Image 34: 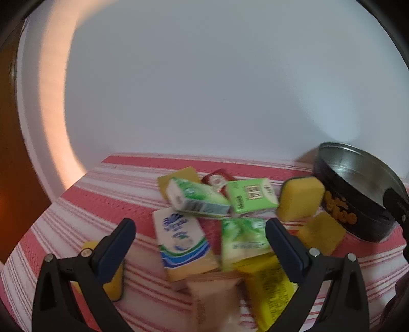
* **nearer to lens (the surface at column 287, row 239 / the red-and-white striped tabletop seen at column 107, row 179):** The surface at column 287, row 239
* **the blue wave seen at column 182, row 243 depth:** 6.7 in
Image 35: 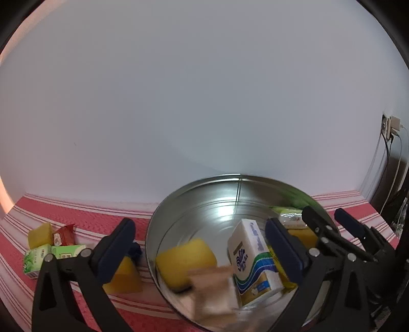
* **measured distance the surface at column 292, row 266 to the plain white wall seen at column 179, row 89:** 10.0 in
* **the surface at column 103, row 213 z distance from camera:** 10.6 in
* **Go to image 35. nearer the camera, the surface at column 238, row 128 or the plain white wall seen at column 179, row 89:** The plain white wall seen at column 179, row 89
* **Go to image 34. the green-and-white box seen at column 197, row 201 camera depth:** 7.6 in
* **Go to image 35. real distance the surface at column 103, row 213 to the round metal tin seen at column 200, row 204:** 8.1 in
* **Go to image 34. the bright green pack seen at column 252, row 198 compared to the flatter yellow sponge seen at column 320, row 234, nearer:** The flatter yellow sponge
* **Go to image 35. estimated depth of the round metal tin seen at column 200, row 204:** 10.3 in
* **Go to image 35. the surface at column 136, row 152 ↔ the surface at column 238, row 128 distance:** 7.3 in
